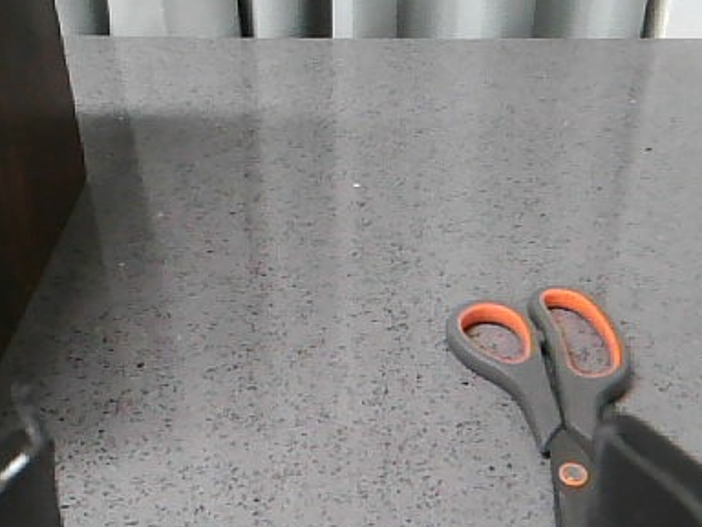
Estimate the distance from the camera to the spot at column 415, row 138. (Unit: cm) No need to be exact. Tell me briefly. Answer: It's 59 centimetres away.
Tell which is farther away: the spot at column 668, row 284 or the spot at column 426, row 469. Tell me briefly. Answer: The spot at column 668, row 284 is further.
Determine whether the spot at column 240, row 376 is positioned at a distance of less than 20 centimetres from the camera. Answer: no
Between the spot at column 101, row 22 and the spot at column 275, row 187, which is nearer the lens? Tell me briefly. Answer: The spot at column 275, row 187 is nearer.
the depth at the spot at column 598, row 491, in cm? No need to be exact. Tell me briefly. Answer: Approximately 11 centimetres.
